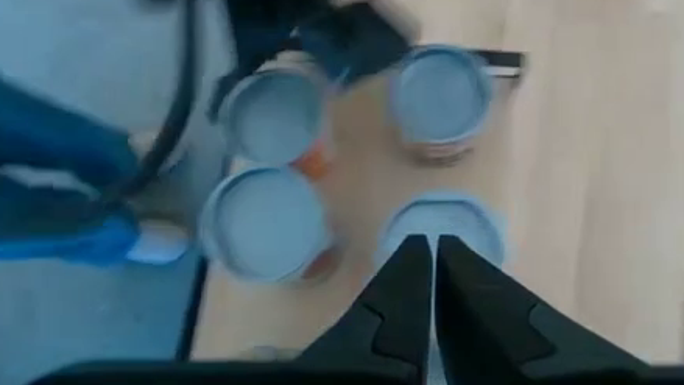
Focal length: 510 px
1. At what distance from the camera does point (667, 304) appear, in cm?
43.3 centimeters
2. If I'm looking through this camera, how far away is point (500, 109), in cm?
34.8 centimeters
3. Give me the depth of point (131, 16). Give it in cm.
155.9 centimeters
